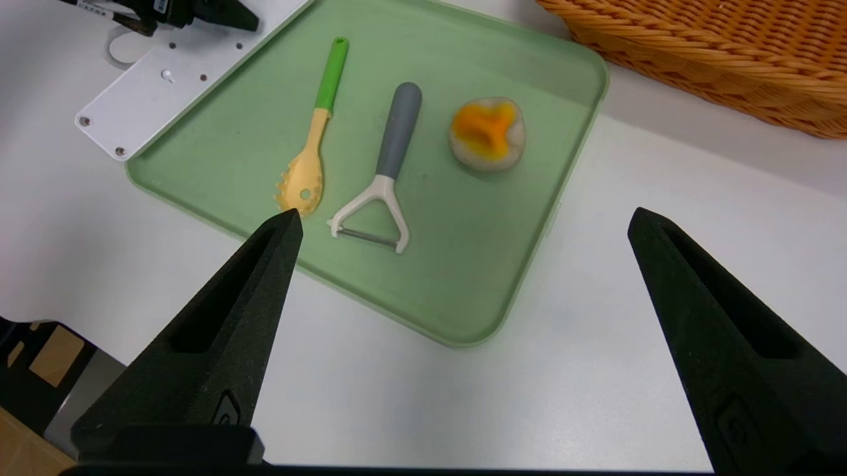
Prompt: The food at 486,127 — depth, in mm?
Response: 316 millimetres

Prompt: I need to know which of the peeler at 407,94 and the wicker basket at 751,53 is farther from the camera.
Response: The peeler

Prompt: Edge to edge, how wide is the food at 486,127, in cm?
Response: 5.8 centimetres

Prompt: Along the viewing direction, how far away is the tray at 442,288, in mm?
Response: 338 millimetres

